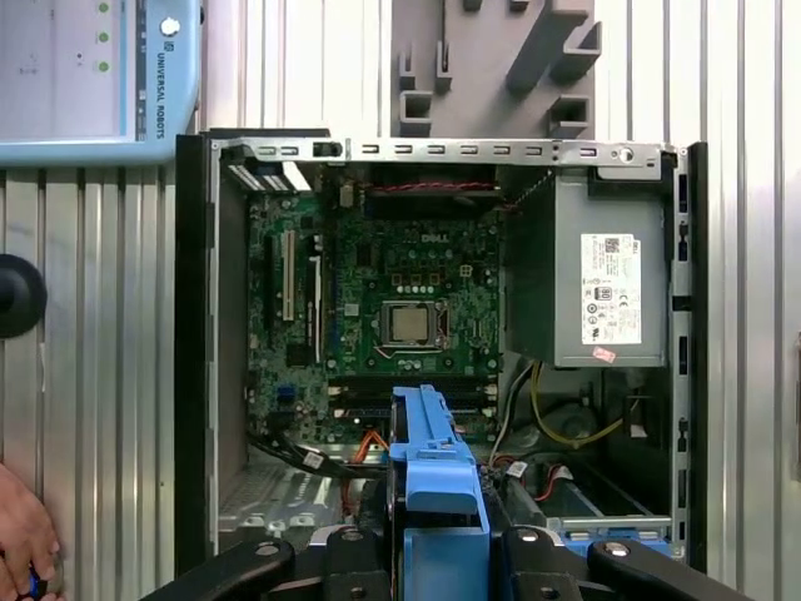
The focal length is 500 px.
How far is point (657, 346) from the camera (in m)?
0.347
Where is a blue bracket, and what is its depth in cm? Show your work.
Location: (446, 560)
Endpoints: (406, 496), (479, 490)
Size in the image = sqrt((479 - 406)^2 + (496 - 490)^2) = 73 px
Actual size: about 2.0 cm
Distance from the camera = focal length * actual size / size in the image = 500 * 2.0 / 73 = 13.7 cm
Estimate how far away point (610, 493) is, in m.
0.401
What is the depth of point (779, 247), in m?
0.510
